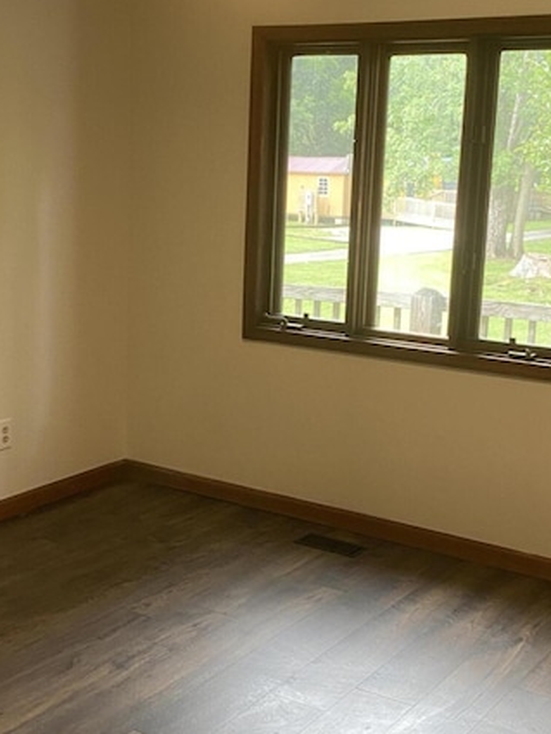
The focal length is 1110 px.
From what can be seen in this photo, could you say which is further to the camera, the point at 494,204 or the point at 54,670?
the point at 494,204

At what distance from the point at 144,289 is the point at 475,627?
7.35 feet

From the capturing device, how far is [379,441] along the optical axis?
4.52 m

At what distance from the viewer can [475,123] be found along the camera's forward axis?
4.17 m

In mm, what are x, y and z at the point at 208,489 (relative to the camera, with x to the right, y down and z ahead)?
(-304, 554, 5006)

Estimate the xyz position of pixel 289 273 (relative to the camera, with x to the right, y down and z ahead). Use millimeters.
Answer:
(59, -402, 4781)

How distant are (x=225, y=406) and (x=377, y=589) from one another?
1265 millimetres

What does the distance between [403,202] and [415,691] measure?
78.4 inches

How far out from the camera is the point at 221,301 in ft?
15.9

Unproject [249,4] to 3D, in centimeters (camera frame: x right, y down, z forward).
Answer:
(-11, -150, 457)

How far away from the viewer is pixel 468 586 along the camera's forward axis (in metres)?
4.07

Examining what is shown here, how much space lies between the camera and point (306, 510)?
15.5ft

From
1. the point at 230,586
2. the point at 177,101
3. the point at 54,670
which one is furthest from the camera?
the point at 177,101

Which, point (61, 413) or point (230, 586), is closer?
point (230, 586)

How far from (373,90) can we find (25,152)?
1423 mm

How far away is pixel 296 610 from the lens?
12.5 feet

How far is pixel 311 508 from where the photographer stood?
4717mm

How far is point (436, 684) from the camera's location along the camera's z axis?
3295 millimetres

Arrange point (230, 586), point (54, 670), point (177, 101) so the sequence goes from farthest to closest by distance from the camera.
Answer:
point (177, 101) > point (230, 586) > point (54, 670)

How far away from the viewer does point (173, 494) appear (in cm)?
502

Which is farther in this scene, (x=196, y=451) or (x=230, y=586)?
(x=196, y=451)

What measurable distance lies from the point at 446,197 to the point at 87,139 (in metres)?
1.58

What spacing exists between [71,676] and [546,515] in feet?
6.22
